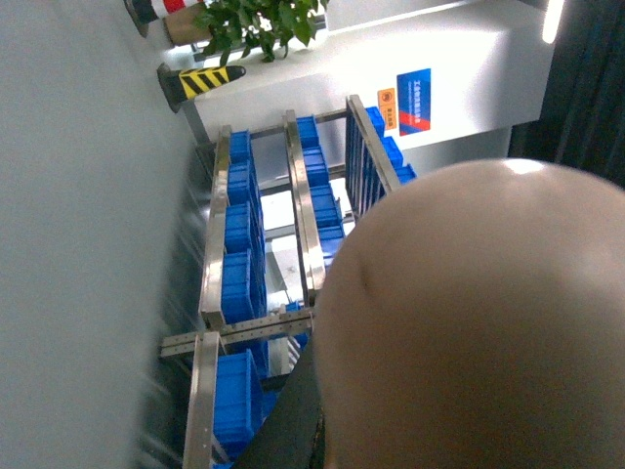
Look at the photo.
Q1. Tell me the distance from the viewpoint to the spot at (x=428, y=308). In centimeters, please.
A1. 6.4 cm.

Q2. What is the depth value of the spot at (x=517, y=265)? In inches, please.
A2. 2.4 in.

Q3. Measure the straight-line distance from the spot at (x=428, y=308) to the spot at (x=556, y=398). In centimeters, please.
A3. 2.2 cm.

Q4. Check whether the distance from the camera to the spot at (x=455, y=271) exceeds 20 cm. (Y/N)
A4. N.

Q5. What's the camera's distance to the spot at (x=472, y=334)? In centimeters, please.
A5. 6.1 cm.

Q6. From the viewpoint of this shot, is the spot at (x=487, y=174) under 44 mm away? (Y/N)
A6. N.

